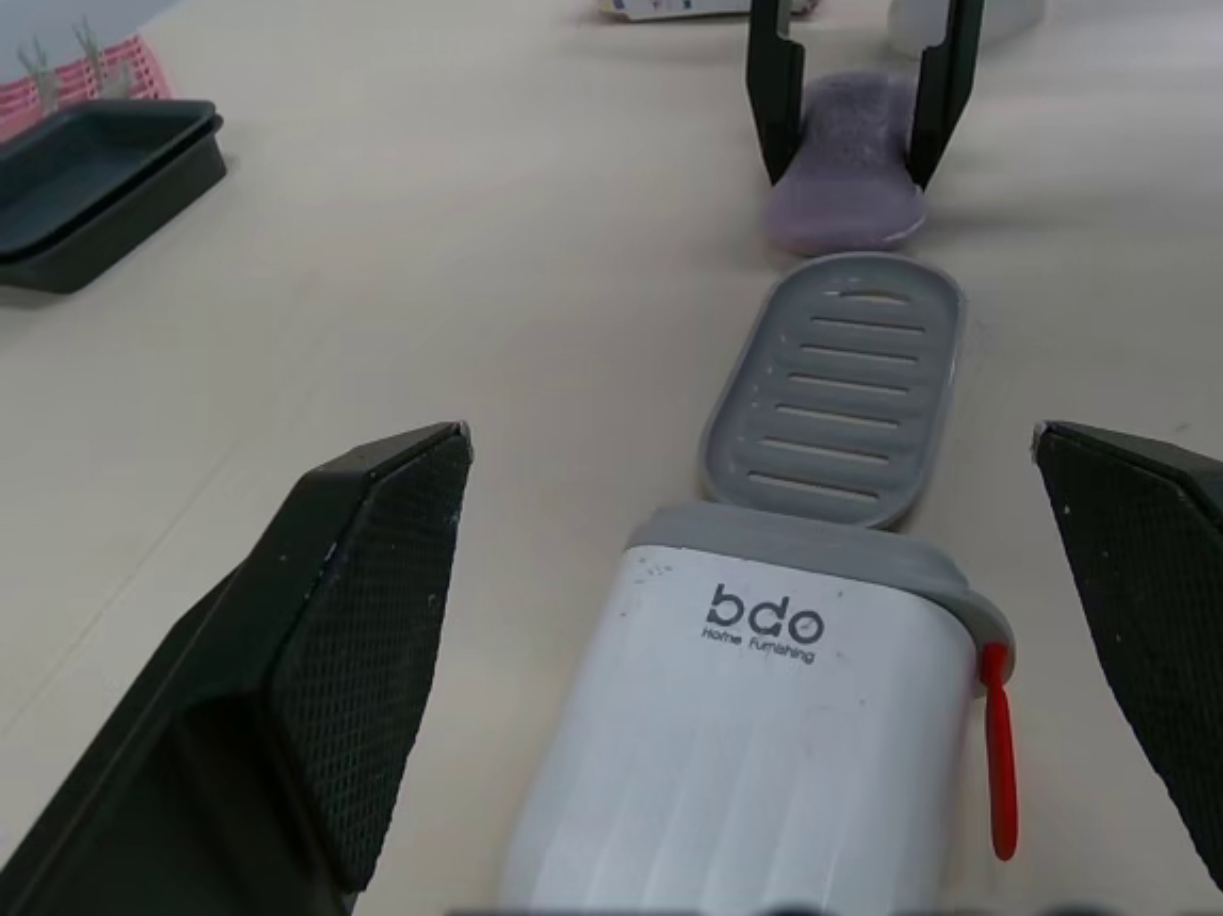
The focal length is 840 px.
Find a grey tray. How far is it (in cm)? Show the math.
Location: (825, 424)
Endpoints: (738, 364), (947, 406)
Span in pixels = √((947 - 738)² + (406 - 364)²) = 213 px
Real span ≈ 5.3 cm
Depth = focal length × real span / span in pixels = 840 × 5.3 / 213 = 20.9 cm
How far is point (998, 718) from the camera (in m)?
0.138
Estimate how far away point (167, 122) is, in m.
0.375
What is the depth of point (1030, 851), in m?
0.130
